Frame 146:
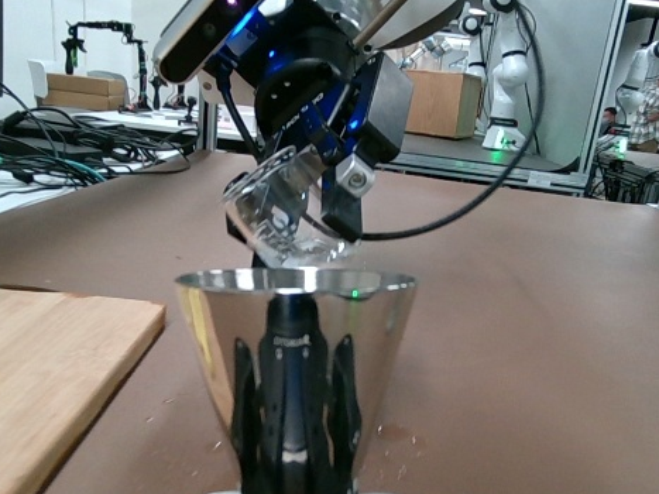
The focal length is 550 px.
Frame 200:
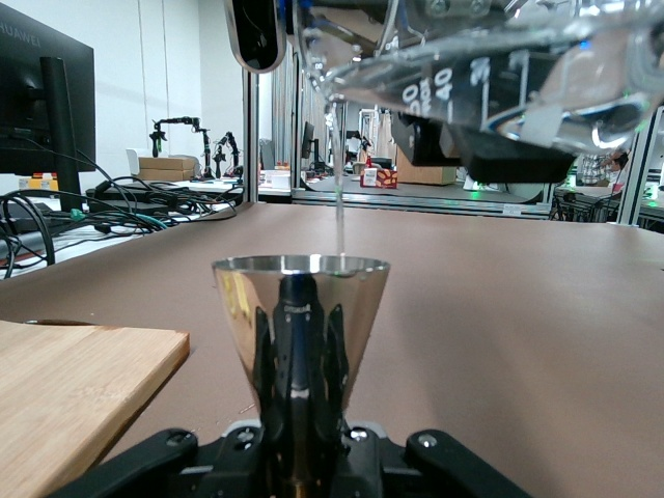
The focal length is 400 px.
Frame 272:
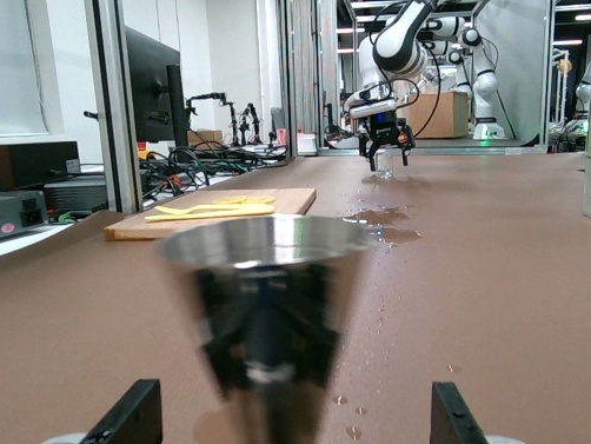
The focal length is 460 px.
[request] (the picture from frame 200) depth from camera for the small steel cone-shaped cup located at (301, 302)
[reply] 9.5 cm
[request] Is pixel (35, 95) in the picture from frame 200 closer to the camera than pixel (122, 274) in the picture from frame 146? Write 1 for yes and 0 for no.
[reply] 0
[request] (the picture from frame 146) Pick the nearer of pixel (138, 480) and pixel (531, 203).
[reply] Pixel (138, 480)
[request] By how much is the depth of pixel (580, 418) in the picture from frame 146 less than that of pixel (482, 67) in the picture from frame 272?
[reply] 249.2 cm
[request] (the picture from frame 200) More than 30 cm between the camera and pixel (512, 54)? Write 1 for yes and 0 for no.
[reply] 0
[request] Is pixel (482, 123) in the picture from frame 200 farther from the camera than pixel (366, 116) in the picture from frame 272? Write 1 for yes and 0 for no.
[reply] 0
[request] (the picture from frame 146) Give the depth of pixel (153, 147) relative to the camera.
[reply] 126.8 cm
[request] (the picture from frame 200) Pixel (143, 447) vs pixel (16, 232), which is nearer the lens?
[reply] Pixel (143, 447)
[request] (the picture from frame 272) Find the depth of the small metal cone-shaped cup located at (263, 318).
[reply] 12.8 cm
